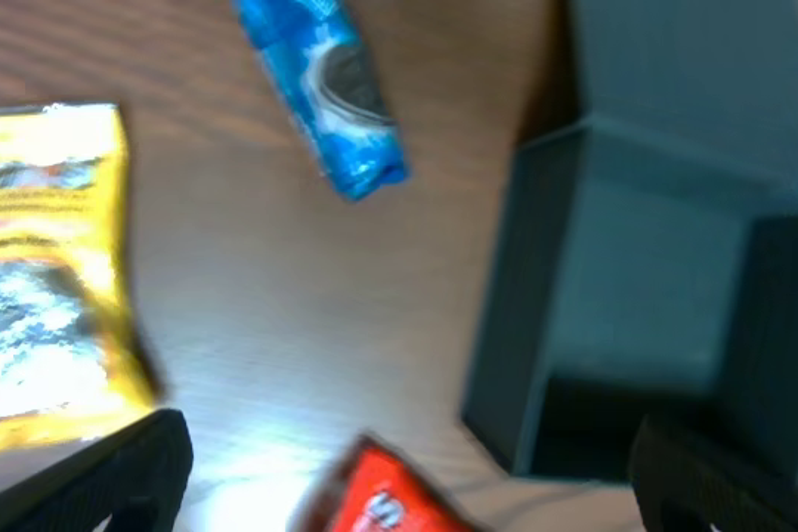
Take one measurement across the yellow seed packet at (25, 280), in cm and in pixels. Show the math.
Real span ~ 16.5 cm
Endpoints: (8, 112), (43, 444)
Apparent span = sqrt((43 - 8)**2 + (444 - 112)**2) = 334 px
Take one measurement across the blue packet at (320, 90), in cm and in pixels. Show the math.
Real span ~ 4.6 cm
Endpoints: (290, 107), (369, 63)
Apparent span = sqrt((369 - 290)**2 + (107 - 63)**2) = 90 px
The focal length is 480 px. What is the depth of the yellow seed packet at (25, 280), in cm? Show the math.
Depth = focal length * real span / apparent span = 480 * 16.5 / 334 = 23.7 cm
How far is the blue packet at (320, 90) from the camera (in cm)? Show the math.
Depth = focal length * real span / apparent span = 480 * 4.6 / 90 = 24.5 cm
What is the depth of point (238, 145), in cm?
26.7
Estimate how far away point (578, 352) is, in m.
0.33
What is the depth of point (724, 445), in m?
0.32
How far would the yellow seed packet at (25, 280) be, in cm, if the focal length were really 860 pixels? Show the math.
Depth = focal length * real span / apparent span = 860 * 16.5 / 334 = 42.5 cm
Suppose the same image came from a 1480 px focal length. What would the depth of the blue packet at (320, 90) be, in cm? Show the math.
Depth = focal length * real span / apparent span = 1480 * 4.6 / 90 = 75.6 cm
